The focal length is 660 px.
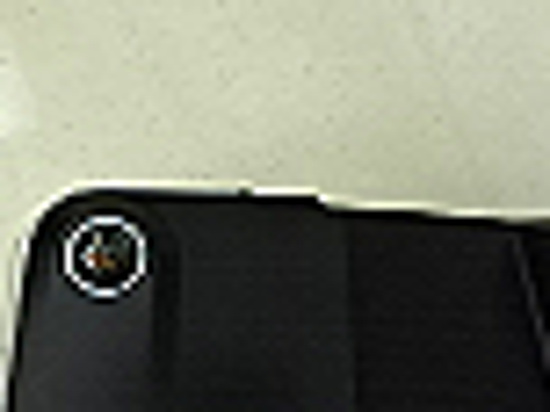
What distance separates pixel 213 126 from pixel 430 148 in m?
0.29

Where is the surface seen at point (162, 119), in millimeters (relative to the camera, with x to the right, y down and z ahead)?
(-132, -103, 778)

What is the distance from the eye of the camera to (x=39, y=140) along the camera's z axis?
28.77 inches

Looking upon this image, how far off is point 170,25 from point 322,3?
0.21 meters

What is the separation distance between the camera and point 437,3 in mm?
934

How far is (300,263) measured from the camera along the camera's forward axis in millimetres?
494

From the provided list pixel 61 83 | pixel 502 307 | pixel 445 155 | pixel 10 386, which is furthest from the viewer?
pixel 445 155

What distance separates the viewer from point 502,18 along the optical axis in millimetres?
957

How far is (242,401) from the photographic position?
0.47 metres

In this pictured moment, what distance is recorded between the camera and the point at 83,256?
474mm

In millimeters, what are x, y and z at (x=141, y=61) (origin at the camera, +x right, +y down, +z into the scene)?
(-159, -173, 789)

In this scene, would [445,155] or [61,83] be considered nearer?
[61,83]

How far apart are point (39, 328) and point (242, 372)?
5.68 inches

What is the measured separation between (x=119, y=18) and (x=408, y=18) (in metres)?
0.40

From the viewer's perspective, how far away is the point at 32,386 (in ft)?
1.51

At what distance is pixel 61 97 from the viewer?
752 mm

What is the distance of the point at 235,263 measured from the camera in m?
0.49

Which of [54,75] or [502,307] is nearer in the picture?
[502,307]

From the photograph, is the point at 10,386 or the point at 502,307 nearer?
the point at 10,386

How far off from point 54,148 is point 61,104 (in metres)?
0.05

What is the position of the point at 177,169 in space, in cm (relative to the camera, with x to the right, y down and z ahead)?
(-11.3, -4.2, 76.6)

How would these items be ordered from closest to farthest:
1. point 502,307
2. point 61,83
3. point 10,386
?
1. point 10,386
2. point 502,307
3. point 61,83

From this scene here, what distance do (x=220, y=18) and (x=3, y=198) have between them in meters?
0.34
